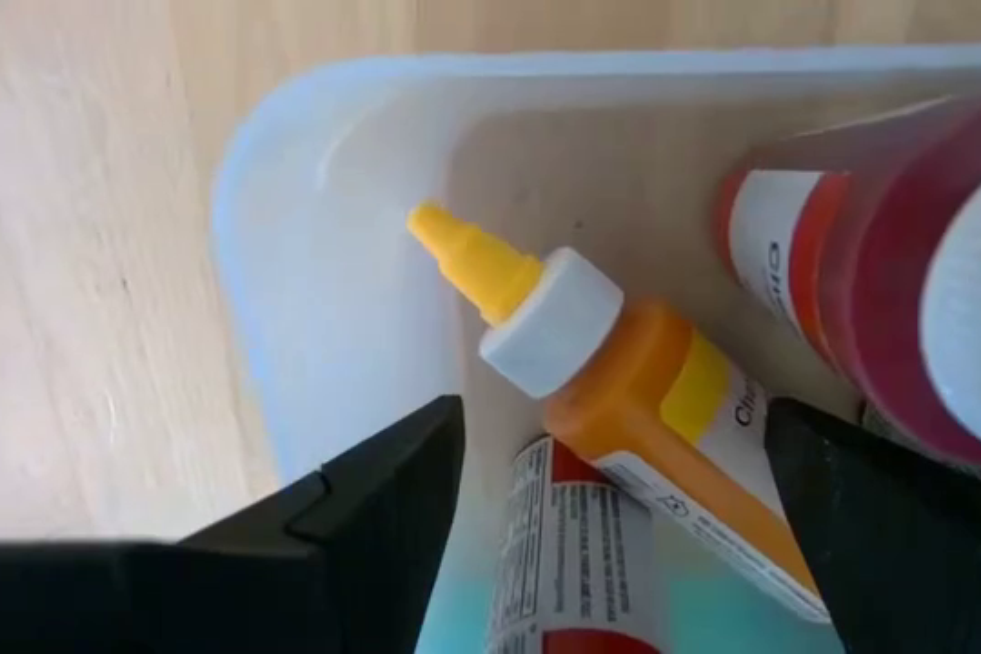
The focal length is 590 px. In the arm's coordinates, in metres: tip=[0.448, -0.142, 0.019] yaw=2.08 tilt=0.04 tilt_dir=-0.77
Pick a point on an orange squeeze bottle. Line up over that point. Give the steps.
Orange squeeze bottle: pixel (622, 380)
Going straight down, the gripper lands at: (623, 423)
Offset right in the image ≈ -0.001 m
Offset up in the image ≈ 0.013 m
Image right, in the arm's axes = (cos(yaw), sin(yaw)) = (cos(2.08), sin(2.08)) = (-0.487, 0.873)
Image up, in the arm's axes = (-sin(yaw), cos(yaw)) = (-0.873, -0.487)
Move = offset right * image right + offset up * image up = -0.001 * (-0.487, 0.873) + 0.013 * (-0.873, -0.487) = (-0.011, -0.007) m
Target = tip + move = (0.448, -0.142) + (-0.011, -0.007) = (0.437, -0.149) m
Length of the move = sqrt((-0.011)^2 + (-0.007)^2) = 0.013 m
Lined up to begin with (within 0.02 m)? 0.013 < 0.02, so yes
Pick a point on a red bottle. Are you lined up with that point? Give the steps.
Red bottle: pixel (896, 237)
Going straight down, the gripper lands at: (623, 423)
Offset right in the image ≈ 0.022 m
Offset up in the image ≈ 0.044 m
Image right, in the arm's axes = (cos(yaw), sin(yaw)) = (cos(2.08), sin(2.08)) = (-0.487, 0.873)
Image up, in the arm's axes = (-sin(yaw), cos(yaw)) = (-0.873, -0.487)
Move = offset right * image right + offset up * image up = 0.022 * (-0.487, 0.873) + 0.044 * (-0.873, -0.487) = (-0.049, -0.002) m
Target = tip + move = (0.448, -0.142) + (-0.049, -0.002) = (0.399, -0.144) m
Length of the move = sqrt((-0.049)^2 + (-0.002)^2) = 0.049 m
Lined up (within 0.02 m)? 0.049 >= 0.02, so no
